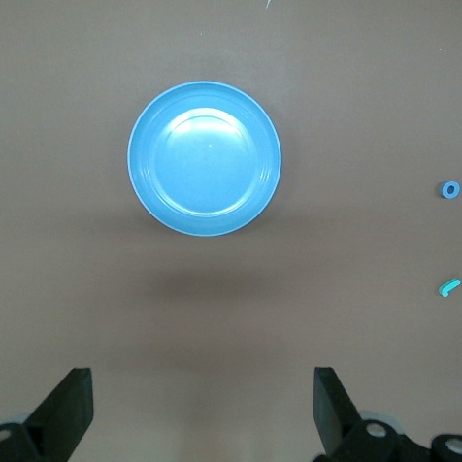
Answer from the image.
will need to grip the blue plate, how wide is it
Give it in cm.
19.8
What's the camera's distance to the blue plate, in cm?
50.2
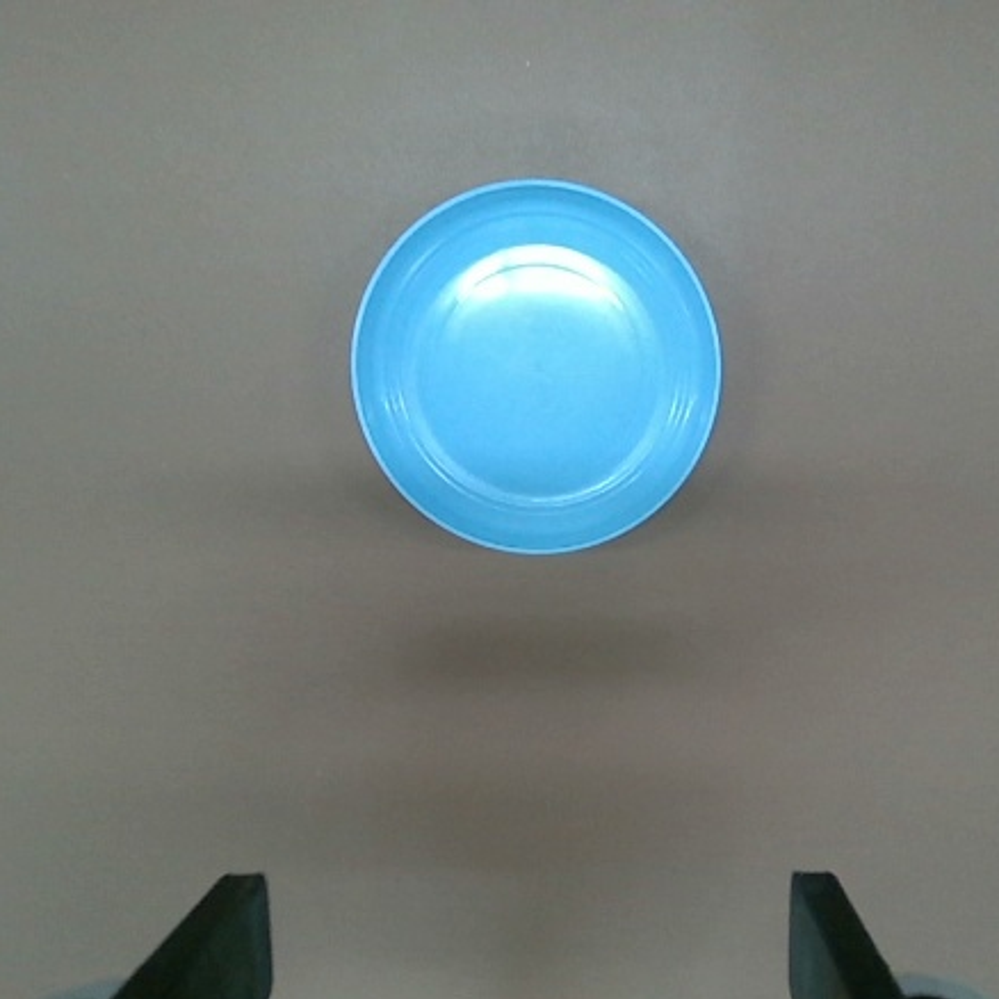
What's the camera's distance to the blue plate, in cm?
49.0
